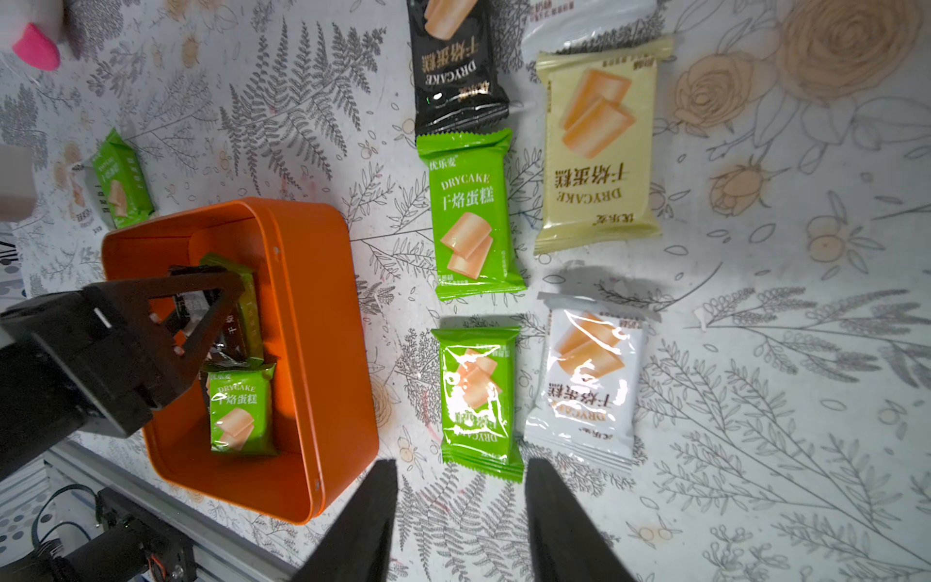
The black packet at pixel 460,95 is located 0.154 m from the end effector's fingertips.
